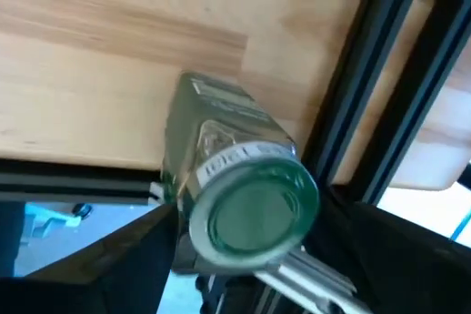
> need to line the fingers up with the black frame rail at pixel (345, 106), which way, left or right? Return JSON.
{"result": "right"}
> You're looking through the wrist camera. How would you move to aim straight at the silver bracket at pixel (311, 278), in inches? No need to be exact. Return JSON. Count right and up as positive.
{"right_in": 1, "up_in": -2}
